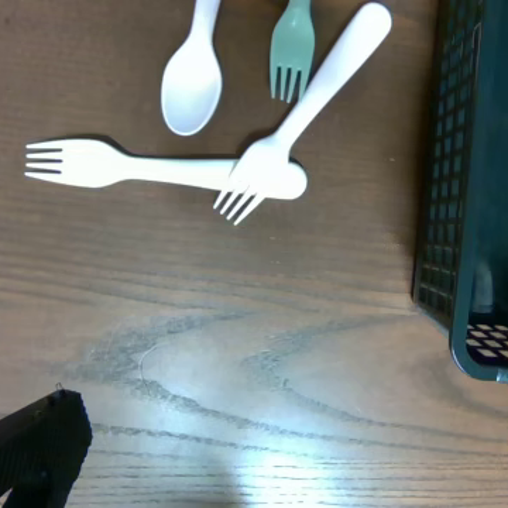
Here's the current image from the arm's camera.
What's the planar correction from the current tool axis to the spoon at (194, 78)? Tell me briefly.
Move the gripper 5.7 cm left and 4.8 cm up.

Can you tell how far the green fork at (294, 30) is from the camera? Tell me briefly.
Around 26.8 cm.

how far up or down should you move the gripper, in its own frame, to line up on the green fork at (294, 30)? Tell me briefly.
Move the gripper 7.2 cm up.

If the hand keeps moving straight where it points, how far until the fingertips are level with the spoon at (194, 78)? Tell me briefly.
20.6 cm from the fingertips.

